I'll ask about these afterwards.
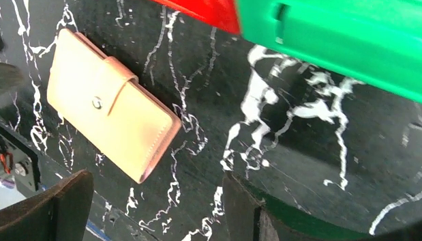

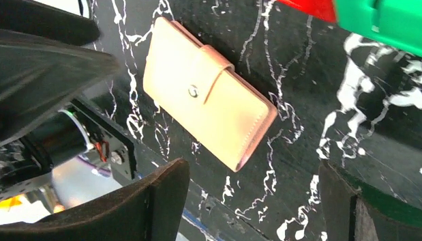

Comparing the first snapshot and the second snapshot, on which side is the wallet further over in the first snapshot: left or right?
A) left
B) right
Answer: A
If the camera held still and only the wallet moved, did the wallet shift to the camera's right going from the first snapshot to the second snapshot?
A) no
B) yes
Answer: B
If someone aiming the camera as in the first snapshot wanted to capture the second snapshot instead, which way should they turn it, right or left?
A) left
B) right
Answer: A
